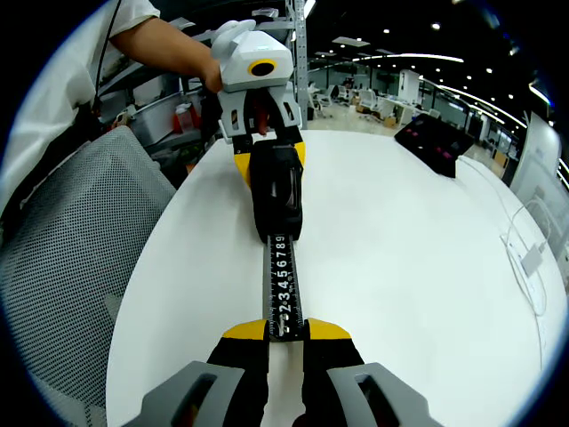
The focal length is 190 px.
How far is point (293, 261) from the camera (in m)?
0.15
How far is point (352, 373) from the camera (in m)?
0.05
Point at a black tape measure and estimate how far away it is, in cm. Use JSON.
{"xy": [285, 311], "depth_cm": 11.6}
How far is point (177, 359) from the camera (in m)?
0.10
